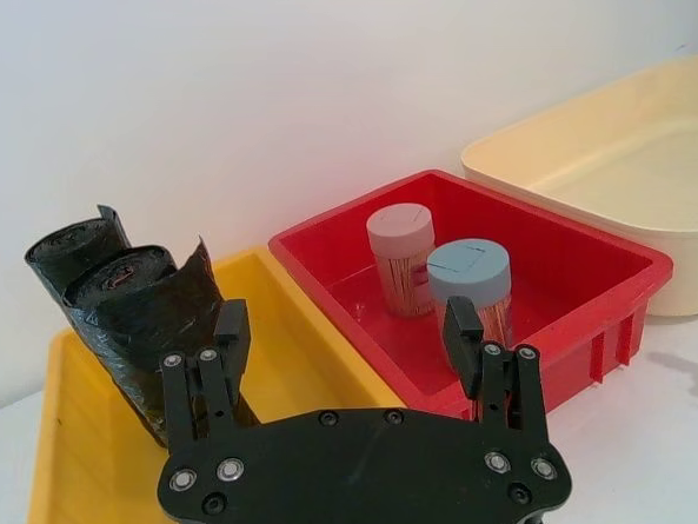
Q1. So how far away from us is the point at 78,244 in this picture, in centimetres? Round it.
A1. 24

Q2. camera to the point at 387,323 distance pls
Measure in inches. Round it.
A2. 15

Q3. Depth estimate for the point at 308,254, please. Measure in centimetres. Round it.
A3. 42

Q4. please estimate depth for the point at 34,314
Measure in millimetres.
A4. 378

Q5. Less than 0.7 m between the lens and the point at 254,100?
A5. Yes

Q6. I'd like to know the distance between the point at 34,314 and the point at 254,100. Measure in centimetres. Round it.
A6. 26

